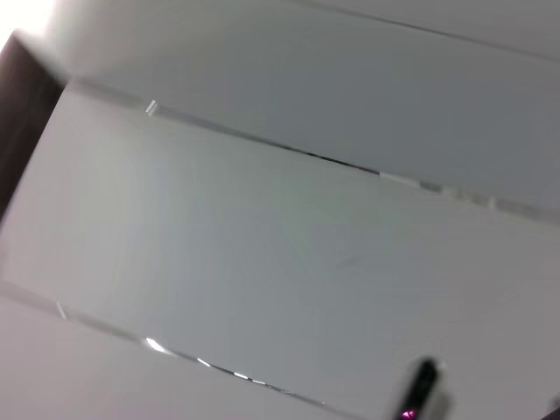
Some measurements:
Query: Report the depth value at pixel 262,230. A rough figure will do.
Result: 942 millimeters
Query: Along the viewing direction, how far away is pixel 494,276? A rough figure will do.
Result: 845 millimeters
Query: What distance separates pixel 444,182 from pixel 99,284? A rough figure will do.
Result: 640 millimeters
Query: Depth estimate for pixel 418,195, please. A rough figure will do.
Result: 903 millimeters
